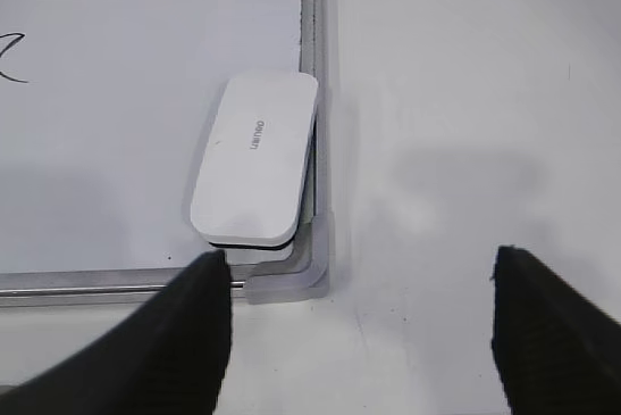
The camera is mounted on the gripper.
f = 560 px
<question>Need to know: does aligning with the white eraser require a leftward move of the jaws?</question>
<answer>yes</answer>
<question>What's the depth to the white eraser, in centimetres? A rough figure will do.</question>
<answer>32cm</answer>
